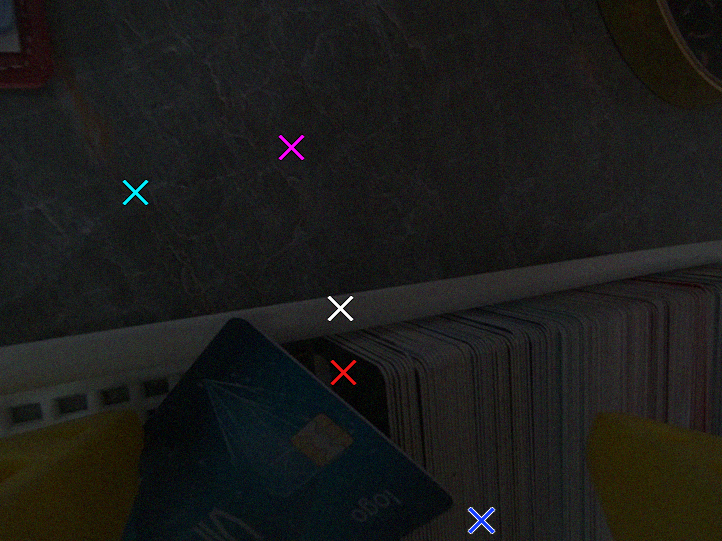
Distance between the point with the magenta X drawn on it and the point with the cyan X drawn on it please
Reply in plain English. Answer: Roughly 1.7 inches in a straight line.
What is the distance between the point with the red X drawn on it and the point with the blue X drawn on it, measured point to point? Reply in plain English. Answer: I get 1.8 inches.
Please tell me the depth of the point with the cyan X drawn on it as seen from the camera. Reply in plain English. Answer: I'd estimate 4.4 inches.
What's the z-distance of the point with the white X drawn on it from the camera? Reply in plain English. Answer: The depth is 3.7 inches.
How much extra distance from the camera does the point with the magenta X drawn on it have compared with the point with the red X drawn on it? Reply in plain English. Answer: By about 1.3 inches.
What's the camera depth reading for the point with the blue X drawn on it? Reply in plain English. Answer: Looks like 3.8 inches.
